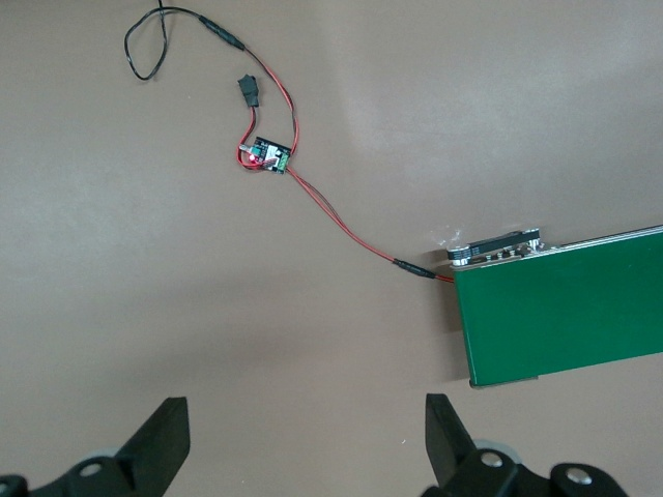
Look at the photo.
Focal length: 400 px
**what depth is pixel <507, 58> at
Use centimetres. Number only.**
50.8

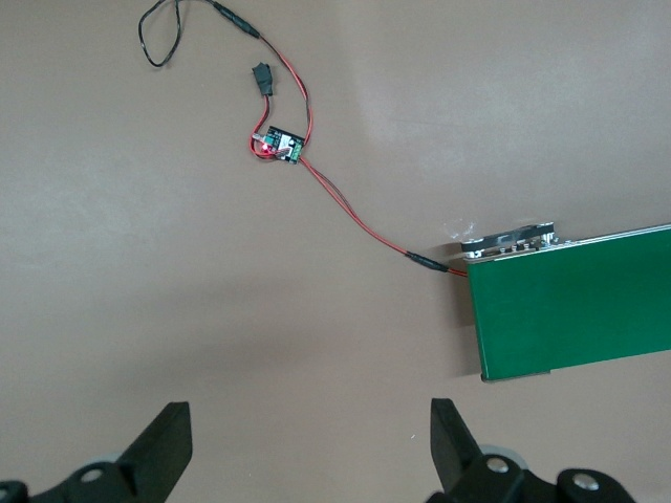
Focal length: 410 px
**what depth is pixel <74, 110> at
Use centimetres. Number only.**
53.4

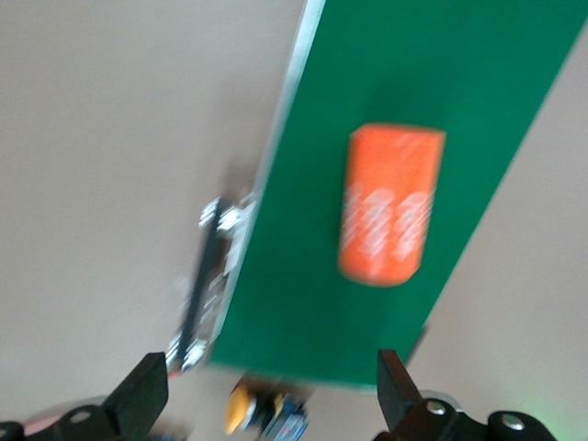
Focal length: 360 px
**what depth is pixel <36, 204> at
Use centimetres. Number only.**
27.2

